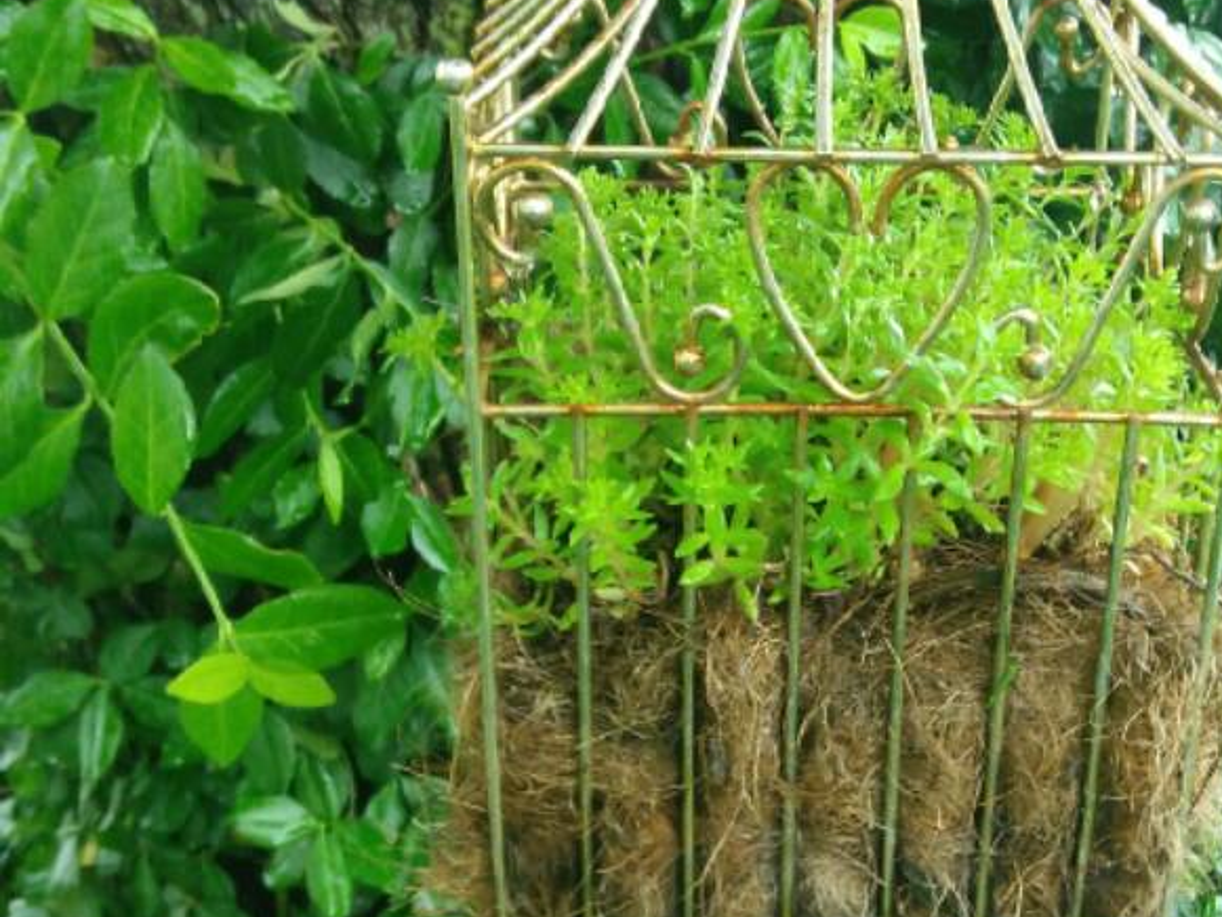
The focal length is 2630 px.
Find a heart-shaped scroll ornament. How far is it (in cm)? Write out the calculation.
Location: (873, 232)
Edge pixels: (779, 322), (979, 173)
Size in pixels = √((979 − 779)² + (322 − 173)²) = 249 px
Physical size ≈ 6.3 cm
Distance from the camera = focal length × physical size ÷ size in pixels = 2630 × 6.3 ÷ 249 = 66.5 cm
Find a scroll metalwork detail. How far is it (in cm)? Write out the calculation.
Location: (619, 287)
Edge pixels: (491, 171), (732, 392)
Size in pixels = √((732 − 491)² + (392 − 171)²) = 327 px
Physical size ≈ 8.3 cm
Distance from the camera = focal length × physical size ÷ size in pixels = 2630 × 8.3 ÷ 327 = 66.8 cm
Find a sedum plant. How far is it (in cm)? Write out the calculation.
Location: (852, 341)
Edge pixels: (512, 430), (1187, 310)
Size in pixels = √((1187 − 512)² + (430 − 310)²) = 686 px
Physical size ≈ 19.1 cm
Distance from the camera = focal length × physical size ÷ size in pixels = 2630 × 19.1 ÷ 686 = 73.2 cm
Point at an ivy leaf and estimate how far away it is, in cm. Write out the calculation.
Location: (320, 627)
Edge pixels: (236, 638), (404, 615)
Size in pixels = √((404 − 236)² + (638 − 615)²) = 170 px
Physical size ≈ 5.4 cm
Distance from the camera = focal length × physical size ÷ size in pixels = 2630 × 5.4 ÷ 170 = 83.5 cm
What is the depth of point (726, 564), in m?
0.703
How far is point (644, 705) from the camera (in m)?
0.730
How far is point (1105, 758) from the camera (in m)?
0.744
